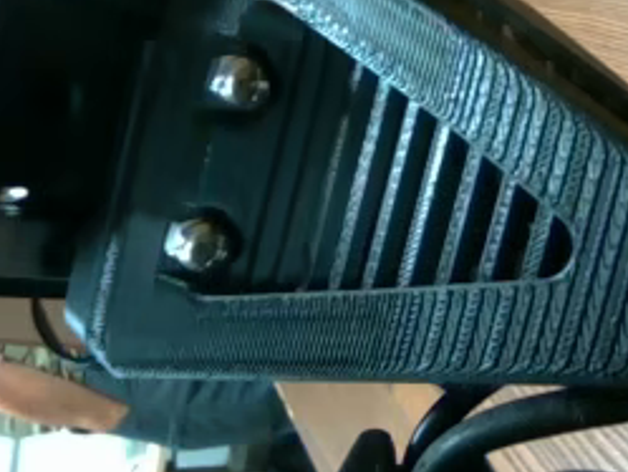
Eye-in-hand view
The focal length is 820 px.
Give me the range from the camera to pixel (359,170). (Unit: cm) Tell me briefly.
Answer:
The camera sees pixel (359,170) at a depth of 9 centimetres.
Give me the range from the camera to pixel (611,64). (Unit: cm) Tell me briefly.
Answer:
The camera sees pixel (611,64) at a depth of 41 centimetres.
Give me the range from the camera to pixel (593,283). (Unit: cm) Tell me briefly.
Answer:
The camera sees pixel (593,283) at a depth of 7 centimetres.
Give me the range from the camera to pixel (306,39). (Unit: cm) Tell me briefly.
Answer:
The camera sees pixel (306,39) at a depth of 9 centimetres.
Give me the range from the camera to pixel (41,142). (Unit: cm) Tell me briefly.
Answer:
The camera sees pixel (41,142) at a depth of 11 centimetres.
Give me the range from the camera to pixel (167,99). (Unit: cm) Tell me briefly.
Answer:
The camera sees pixel (167,99) at a depth of 11 centimetres.
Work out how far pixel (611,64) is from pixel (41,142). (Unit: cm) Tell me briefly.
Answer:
Measured point to point, pixel (611,64) and pixel (41,142) are 37 centimetres apart.
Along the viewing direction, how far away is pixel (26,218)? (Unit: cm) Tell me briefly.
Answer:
In this image, the depth of pixel (26,218) is roughly 12 centimetres.
